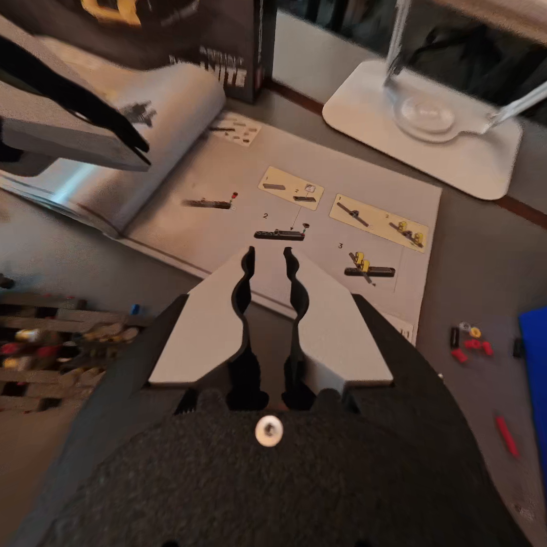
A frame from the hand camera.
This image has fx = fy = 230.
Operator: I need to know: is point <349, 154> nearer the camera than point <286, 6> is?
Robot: yes
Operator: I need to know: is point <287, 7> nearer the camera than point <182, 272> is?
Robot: no
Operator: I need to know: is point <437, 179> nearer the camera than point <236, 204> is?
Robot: no
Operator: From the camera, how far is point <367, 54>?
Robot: 33.6 centimetres
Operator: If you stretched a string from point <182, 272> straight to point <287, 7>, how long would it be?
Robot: 225.3 centimetres
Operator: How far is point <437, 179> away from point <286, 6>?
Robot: 214.0 centimetres
